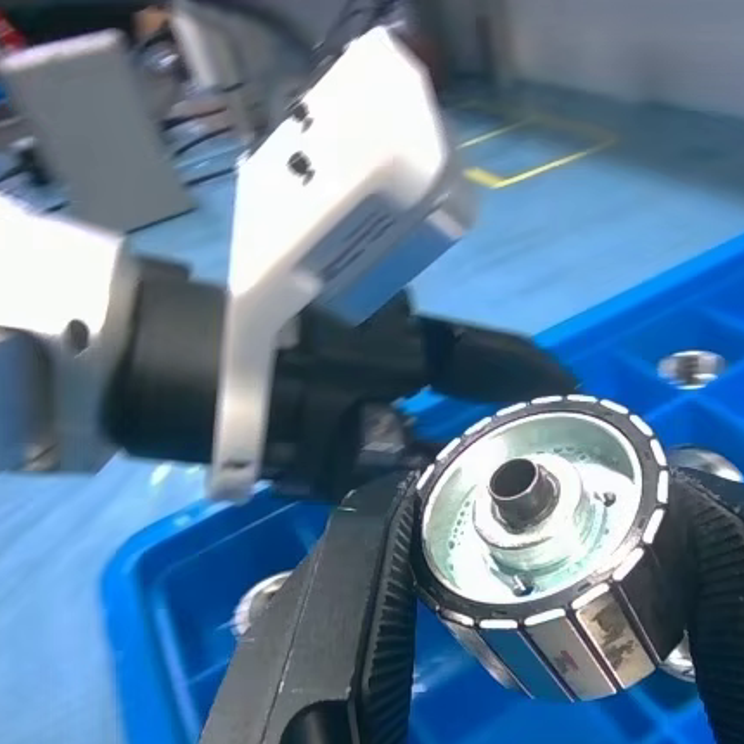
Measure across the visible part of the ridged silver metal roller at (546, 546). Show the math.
Physical size ≈ 4.2 cm
Endpoints: (517, 405), (578, 699)
Size in the image = √((578 − 517)² + (699 − 405)²) = 300 px
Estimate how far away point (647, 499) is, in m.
0.082
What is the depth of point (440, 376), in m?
0.215
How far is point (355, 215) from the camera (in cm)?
13.2
